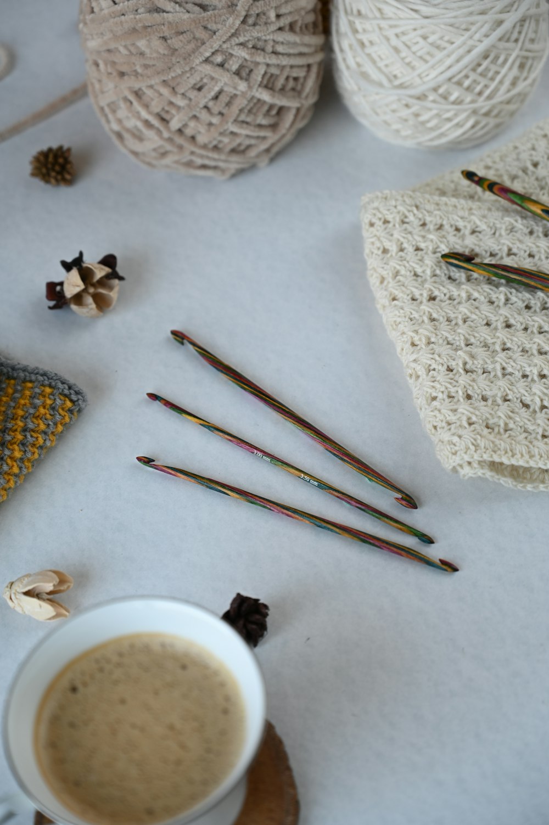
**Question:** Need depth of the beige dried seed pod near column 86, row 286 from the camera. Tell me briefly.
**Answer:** Looks like 49.0 cm.

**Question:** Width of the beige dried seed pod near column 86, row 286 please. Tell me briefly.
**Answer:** About 3.7 cm across.

